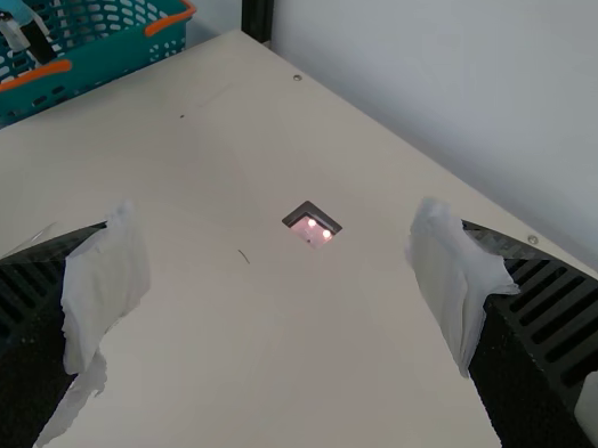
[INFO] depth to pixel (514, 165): 63.0 cm
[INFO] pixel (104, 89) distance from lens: 68.4 cm
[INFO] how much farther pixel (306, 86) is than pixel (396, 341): 24.8 cm
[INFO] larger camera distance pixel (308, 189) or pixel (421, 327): Pixel (308, 189)
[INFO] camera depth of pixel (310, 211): 58.6 cm
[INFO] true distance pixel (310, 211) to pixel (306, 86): 26.0 cm
